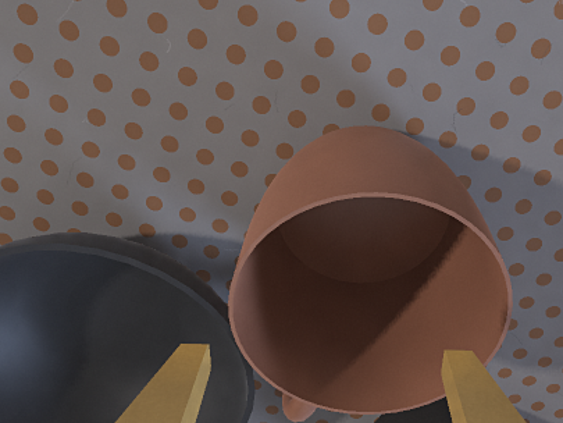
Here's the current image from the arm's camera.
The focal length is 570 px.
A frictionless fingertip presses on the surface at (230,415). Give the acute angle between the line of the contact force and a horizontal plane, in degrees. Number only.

20

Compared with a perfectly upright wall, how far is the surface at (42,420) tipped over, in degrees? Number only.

26

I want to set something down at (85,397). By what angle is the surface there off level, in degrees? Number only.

44

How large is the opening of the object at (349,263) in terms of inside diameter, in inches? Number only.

4

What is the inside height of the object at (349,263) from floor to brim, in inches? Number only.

3

